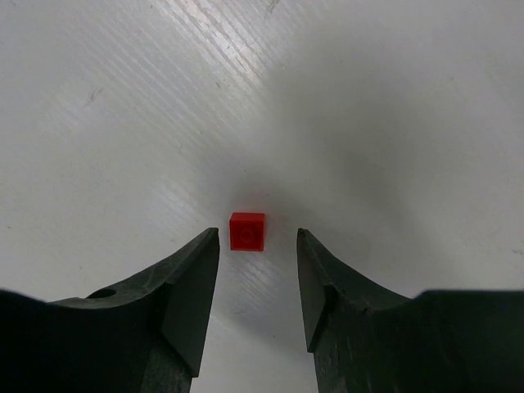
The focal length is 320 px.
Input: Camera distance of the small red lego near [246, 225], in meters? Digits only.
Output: 0.150
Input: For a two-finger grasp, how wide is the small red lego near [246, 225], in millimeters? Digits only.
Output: 16
